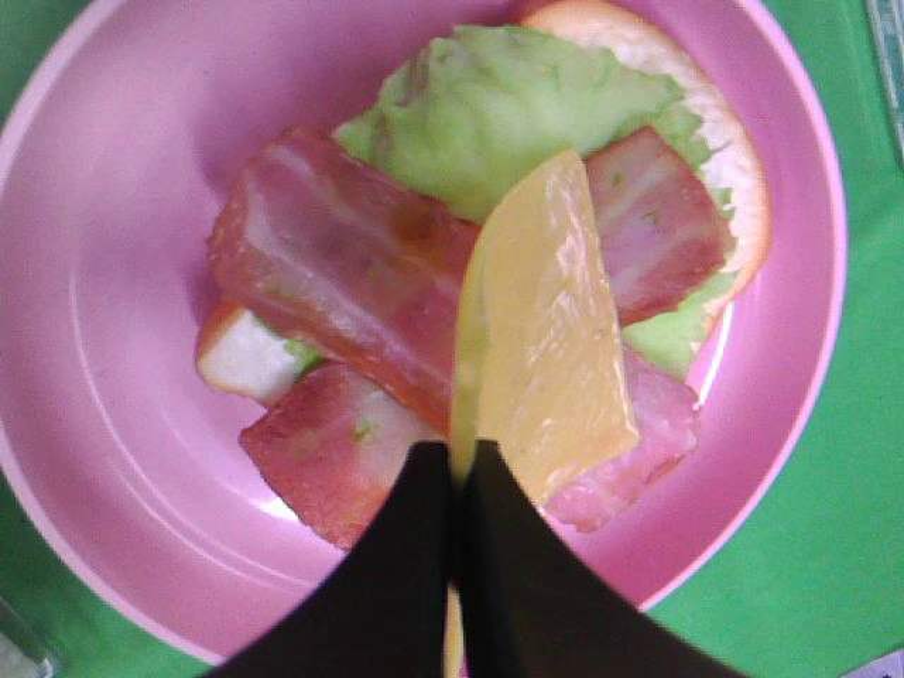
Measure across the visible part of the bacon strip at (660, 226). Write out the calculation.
Actual span ≈ 4.4 cm
Endpoints: (634, 133), (682, 300)
Span in the image = √((682 - 634)² + (300 - 133)²) = 174 px
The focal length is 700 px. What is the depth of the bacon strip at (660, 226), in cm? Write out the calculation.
Distance from the camera = focal length × actual span / span in the image = 700 × 4.4 / 174 = 17.7 cm
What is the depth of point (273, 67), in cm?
16.0
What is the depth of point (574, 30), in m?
0.15
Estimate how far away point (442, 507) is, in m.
0.09
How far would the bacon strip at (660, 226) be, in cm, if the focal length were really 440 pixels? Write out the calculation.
Distance from the camera = focal length × actual span / span in the image = 440 × 4.4 / 174 = 11.1 cm
